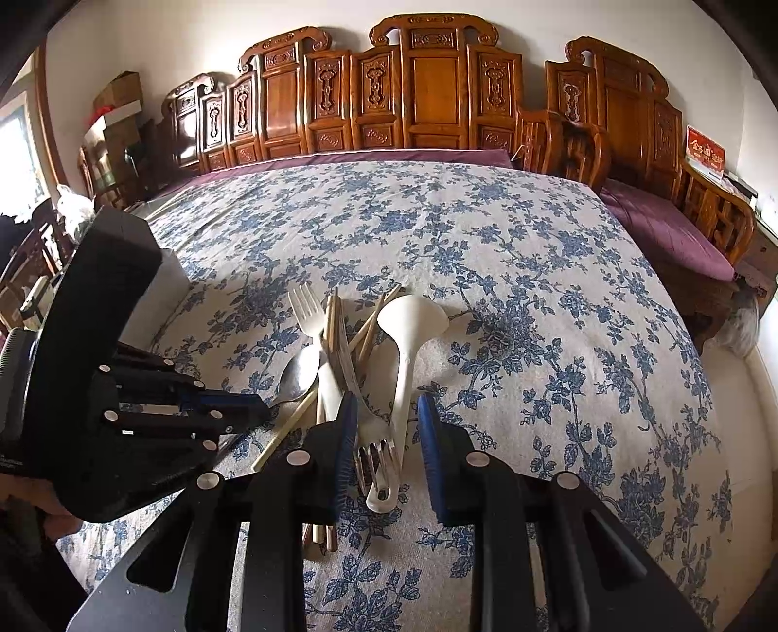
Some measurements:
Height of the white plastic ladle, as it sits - 2.5 cm
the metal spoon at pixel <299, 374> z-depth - 21.4 cm
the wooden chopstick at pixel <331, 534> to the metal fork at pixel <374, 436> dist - 6.6 cm
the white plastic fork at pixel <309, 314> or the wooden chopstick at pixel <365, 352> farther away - the white plastic fork
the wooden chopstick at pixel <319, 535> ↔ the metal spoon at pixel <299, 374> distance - 11.7 cm
